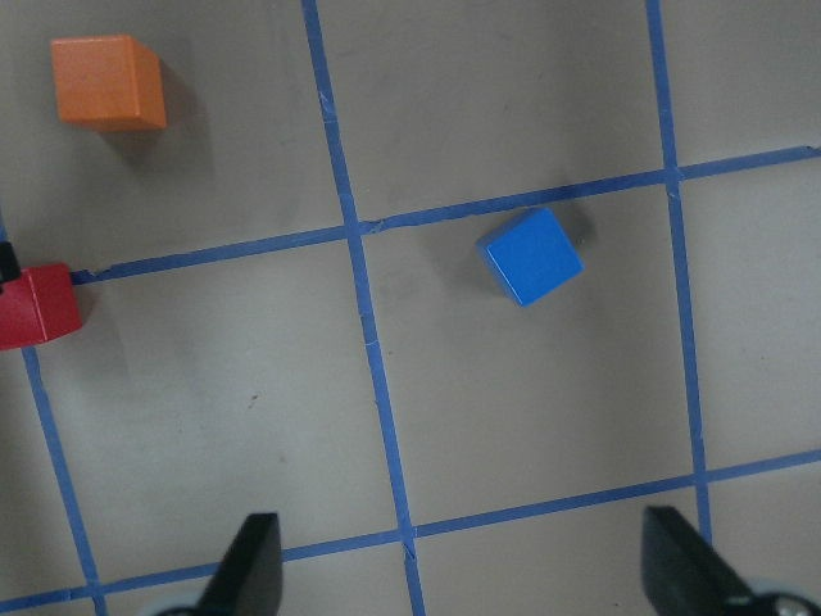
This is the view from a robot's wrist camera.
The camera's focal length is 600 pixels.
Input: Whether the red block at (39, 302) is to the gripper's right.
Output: no
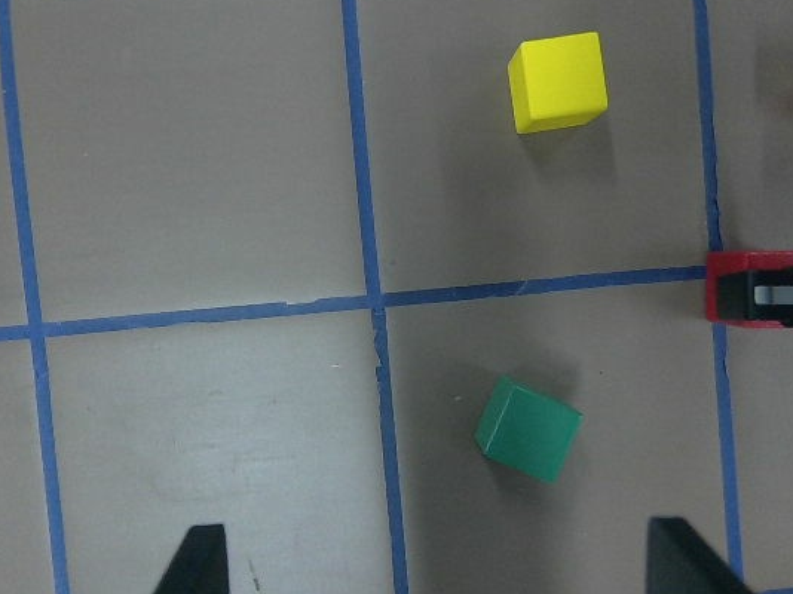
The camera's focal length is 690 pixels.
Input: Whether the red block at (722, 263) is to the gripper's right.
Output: yes
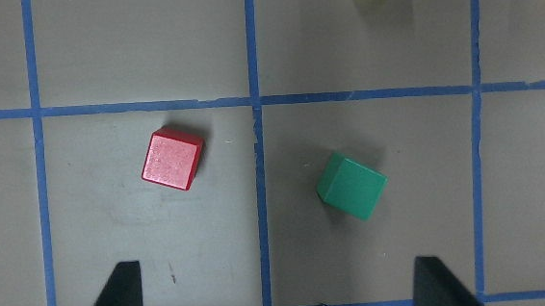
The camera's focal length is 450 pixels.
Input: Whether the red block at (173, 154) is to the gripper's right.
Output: no
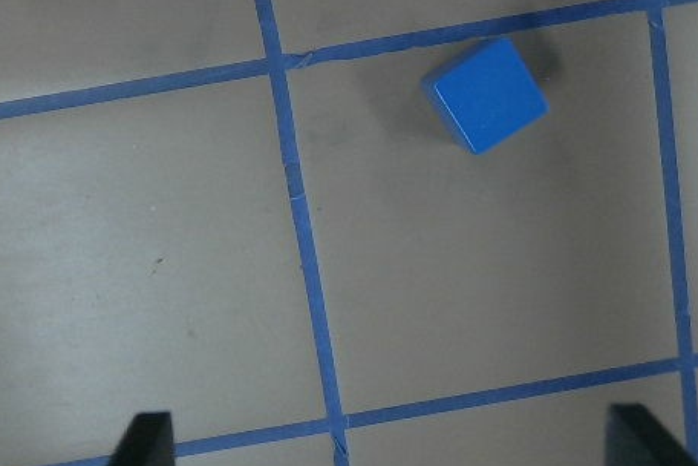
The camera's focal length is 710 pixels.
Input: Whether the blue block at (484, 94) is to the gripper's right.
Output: yes
